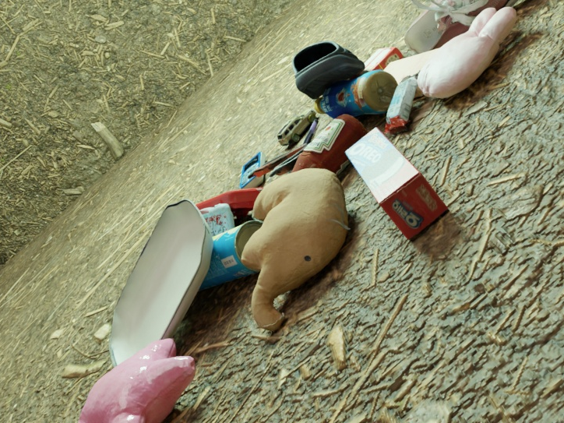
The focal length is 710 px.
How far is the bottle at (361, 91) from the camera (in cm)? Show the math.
Endpoints: (316, 100), (393, 93)
Real size: about 12.3 cm
Size in pixels = sqrt((393 - 316)^2 + (100 - 93)^2) = 77 px
Depth = focal length * real size / size in pixels = 710 * 12.3 / 77 = 113.4 cm
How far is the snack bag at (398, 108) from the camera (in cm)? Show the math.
Endpoints: (407, 77), (393, 133)
Real size: about 8.2 cm
Size in pixels = sqrt((407 - 393)^2 + (133 - 77)^2) = 58 px
Depth = focal length * real size / size in pixels = 710 * 8.2 / 58 = 100.4 cm
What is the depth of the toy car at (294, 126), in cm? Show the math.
Endpoints: (279, 144), (315, 110)
Real size: about 9.2 cm
Size in pixels = sqrt((315 - 279)^2 + (144 - 110)^2) = 50 px
Depth = focal length * real size / size in pixels = 710 * 9.2 / 50 = 130.6 cm
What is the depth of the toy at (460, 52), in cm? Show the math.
Endpoints: (422, 93), (516, 14)
Real size: about 16.6 cm
Size in pixels = sqrt((516 - 422)^2 + (93 - 14)^2) = 123 px
Depth = focal length * real size / size in pixels = 710 * 16.6 / 123 = 95.8 cm
